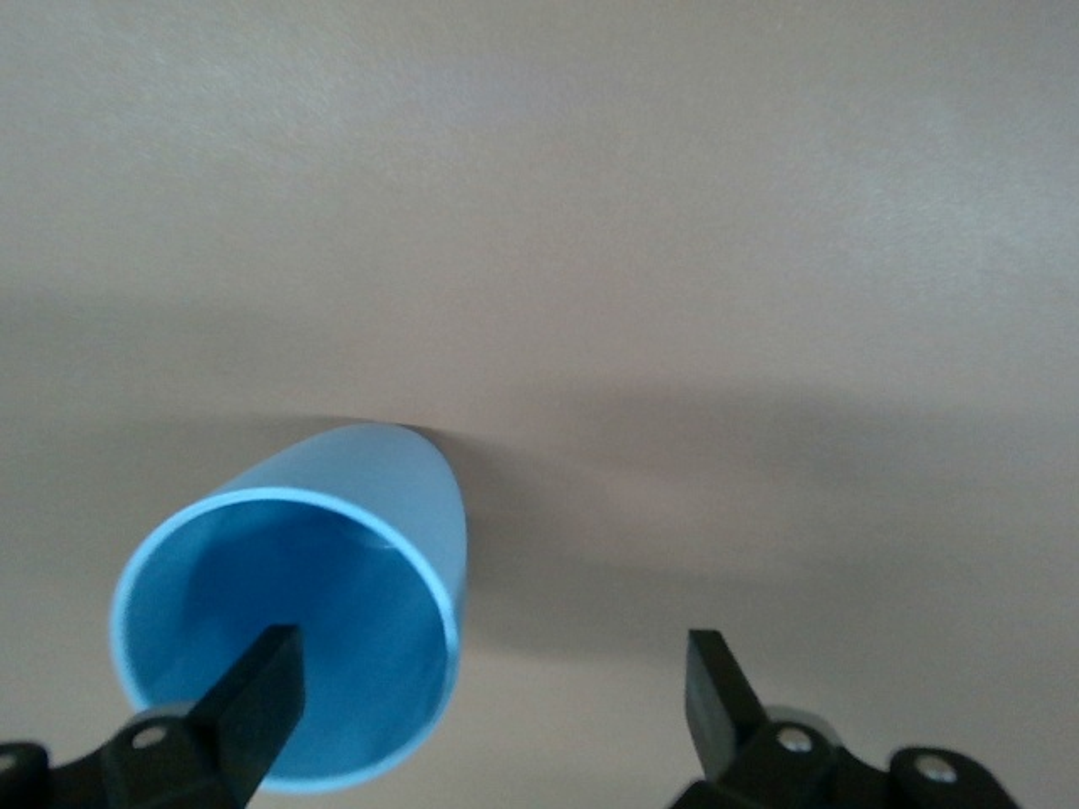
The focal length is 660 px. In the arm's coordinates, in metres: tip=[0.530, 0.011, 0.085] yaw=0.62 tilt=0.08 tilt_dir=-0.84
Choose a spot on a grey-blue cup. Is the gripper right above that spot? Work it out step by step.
Grey-blue cup: pixel (334, 538)
Where the gripper would land: (511, 516)
Gap right in the image ~ -0.066 m
Gap up in the image ~ -0.005 m
Image right, in the arm's axes = (cos(yaw), sin(yaw)) = (cos(0.62), sin(0.62)) = (0.814, 0.581)
Image up, in the arm's axes = (-sin(yaw), cos(yaw)) = (-0.581, 0.814)
Move = gap right * image right + gap up * image up = -0.066 * (0.814, 0.581) + (-0.005) * (-0.581, 0.814) = (-0.051, -0.042) m
Target = tip + move = (0.530, 0.011) + (-0.051, -0.042) = (0.479, -0.031) m
Length of the move = sqrt((-0.051)**2 + (-0.042)**2) = 0.066 m
Lined up (within 0.02 m)? 0.066 >= 0.02, so no
